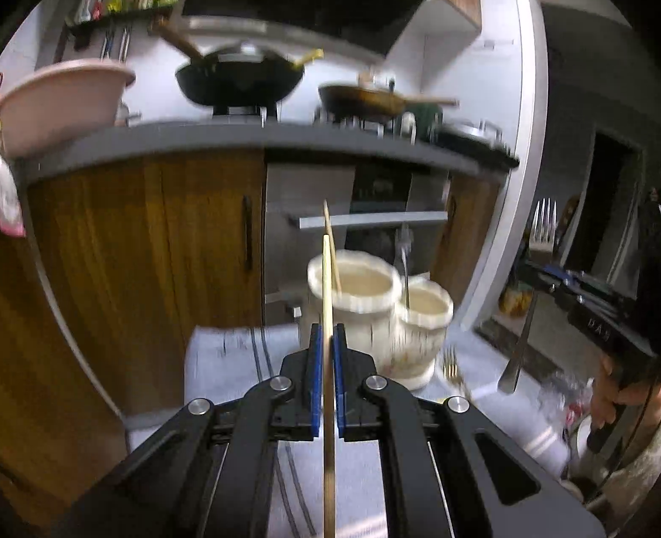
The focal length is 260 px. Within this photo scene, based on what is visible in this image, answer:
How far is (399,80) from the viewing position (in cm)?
105.2

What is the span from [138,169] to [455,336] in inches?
52.87

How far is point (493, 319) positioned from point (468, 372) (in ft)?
4.102

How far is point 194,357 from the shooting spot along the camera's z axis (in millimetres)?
303

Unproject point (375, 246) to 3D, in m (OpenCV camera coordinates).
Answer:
(0.117, -0.060, 0.676)

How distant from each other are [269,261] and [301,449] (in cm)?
37.8

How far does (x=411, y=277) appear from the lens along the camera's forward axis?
0.818 metres

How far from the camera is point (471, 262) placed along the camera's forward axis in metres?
1.070

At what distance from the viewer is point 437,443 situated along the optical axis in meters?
0.063

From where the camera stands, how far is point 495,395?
11.31 inches

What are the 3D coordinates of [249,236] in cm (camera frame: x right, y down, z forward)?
(-14.9, -5.9, 46.2)

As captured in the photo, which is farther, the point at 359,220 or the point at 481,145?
the point at 481,145

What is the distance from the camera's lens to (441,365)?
343 millimetres

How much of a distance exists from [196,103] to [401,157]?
54.1cm

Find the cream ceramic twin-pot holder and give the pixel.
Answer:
[350, 288]

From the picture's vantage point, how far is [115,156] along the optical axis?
0.846 ft

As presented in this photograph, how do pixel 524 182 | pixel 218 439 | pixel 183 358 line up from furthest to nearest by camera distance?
1. pixel 524 182
2. pixel 183 358
3. pixel 218 439

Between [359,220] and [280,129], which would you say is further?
[359,220]
